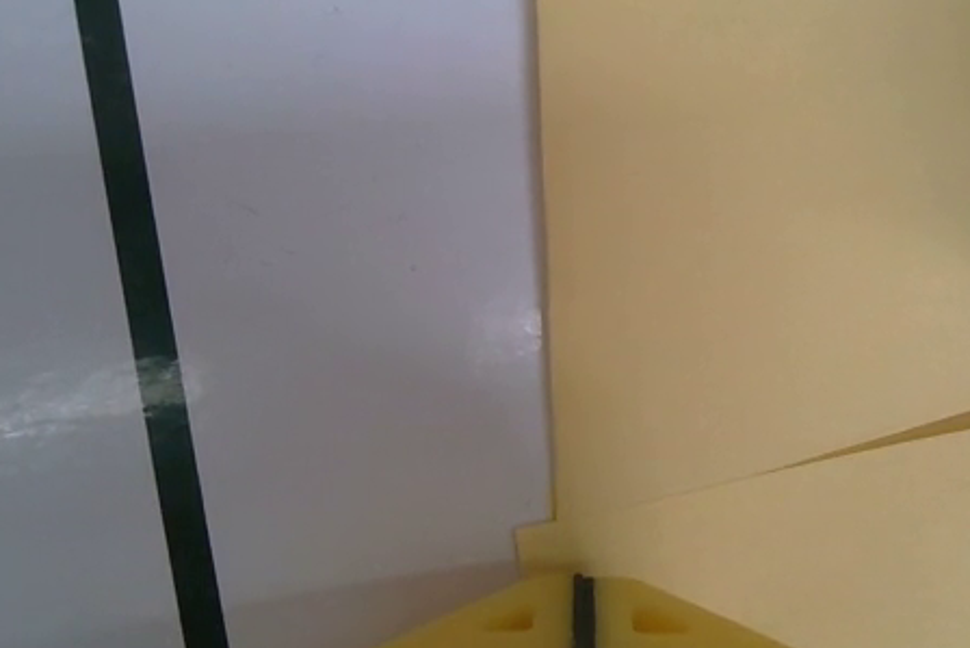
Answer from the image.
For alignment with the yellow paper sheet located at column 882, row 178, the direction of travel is right.
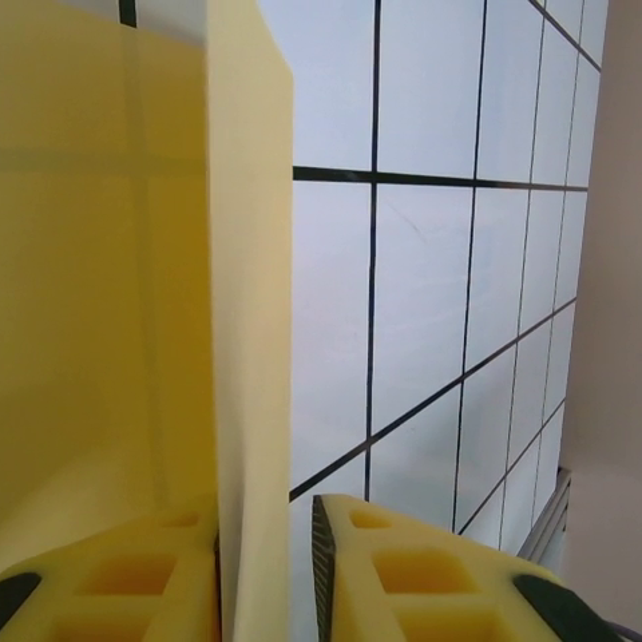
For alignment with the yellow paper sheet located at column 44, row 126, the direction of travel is left.
